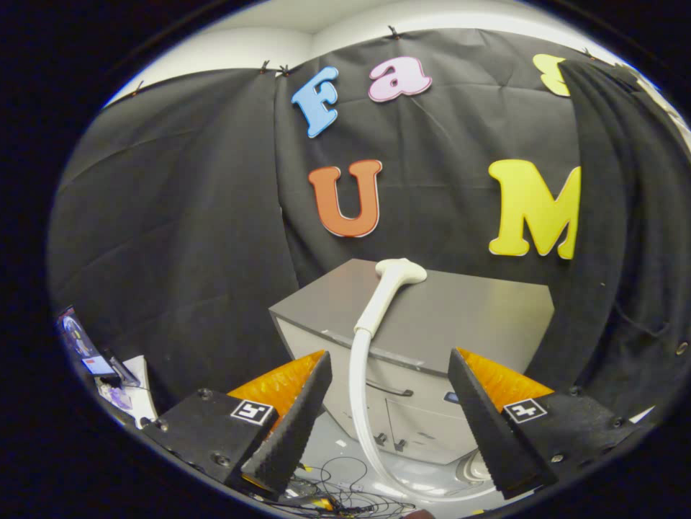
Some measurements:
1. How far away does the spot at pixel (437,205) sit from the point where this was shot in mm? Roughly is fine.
about 604 mm
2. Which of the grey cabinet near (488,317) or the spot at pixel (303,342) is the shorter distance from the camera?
the grey cabinet near (488,317)
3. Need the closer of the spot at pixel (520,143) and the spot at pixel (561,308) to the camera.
the spot at pixel (561,308)
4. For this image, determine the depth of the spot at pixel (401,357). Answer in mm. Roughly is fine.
about 265 mm
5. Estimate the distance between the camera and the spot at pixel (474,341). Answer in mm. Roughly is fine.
about 258 mm
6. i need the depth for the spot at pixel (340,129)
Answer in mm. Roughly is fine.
about 655 mm
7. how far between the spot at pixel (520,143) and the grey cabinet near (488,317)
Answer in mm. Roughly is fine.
about 521 mm
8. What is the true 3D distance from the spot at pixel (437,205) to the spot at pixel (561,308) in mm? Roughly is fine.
about 505 mm
